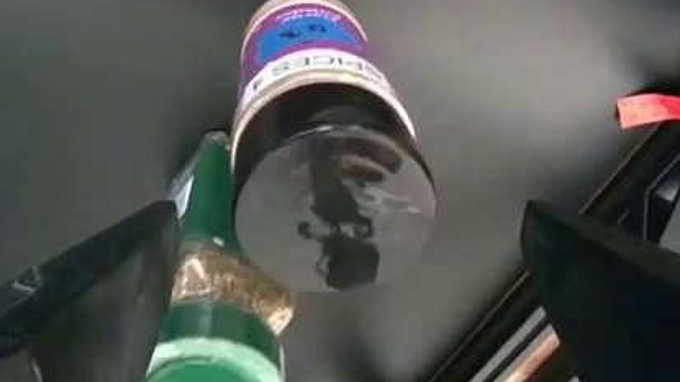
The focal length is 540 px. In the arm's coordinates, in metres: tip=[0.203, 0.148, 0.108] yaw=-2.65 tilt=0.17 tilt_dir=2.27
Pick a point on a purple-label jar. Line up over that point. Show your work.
Purple-label jar: pixel (325, 158)
Going straight down, the gripper lands at: (363, 218)
Gap right in the image ~ -0.008 m
Gap up in the image ~ 0.015 m
Image right, in the arm's axes = (cos(yaw), sin(yaw)) = (cos(-2.65), sin(-2.65)) = (-0.882, -0.472)
Image up, in the arm's axes = (-sin(yaw), cos(yaw)) = (0.472, -0.882)
Move = gap right * image right + gap up * image up = -0.008 * (-0.882, -0.472) + 0.015 * (0.472, -0.882) = (0.014, -0.009) m
Goal = tip + move = (0.203, 0.148) + (0.014, -0.009) = (0.217, 0.139) m
Distance to move = sqrt(0.014**2 + (-0.009)**2) = 0.017 m
Lined up before the move (within 0.02 m)? 0.017 < 0.02, so yes
